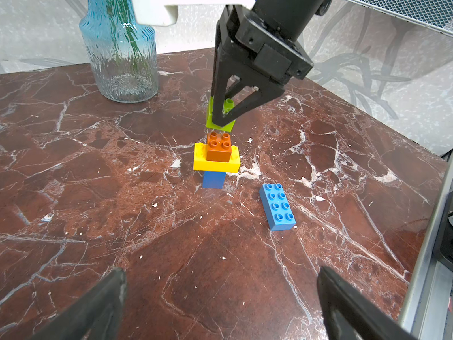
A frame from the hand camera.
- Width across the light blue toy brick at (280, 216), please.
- It measures about 3.6 cm.
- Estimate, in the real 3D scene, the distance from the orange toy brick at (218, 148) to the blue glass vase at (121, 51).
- It's about 25.5 cm.
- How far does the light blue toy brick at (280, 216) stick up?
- It's 2.4 cm tall.
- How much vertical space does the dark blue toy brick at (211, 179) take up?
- It stands 3.0 cm high.
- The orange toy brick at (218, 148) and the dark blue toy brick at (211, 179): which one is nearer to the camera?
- The orange toy brick.
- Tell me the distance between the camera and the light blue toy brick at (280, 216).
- The depth is 26.4 cm.
